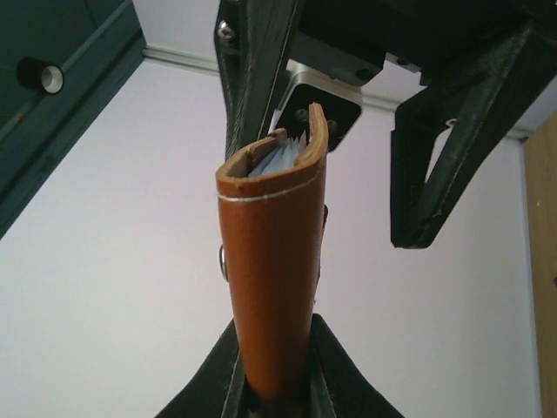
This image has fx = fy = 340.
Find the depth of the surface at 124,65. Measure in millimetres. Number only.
2435
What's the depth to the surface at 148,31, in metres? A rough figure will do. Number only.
0.85
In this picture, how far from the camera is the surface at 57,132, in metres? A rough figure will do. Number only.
2.23
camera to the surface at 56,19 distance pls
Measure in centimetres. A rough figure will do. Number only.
204
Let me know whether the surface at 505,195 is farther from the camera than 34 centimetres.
Yep
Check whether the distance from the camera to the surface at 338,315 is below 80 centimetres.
Yep
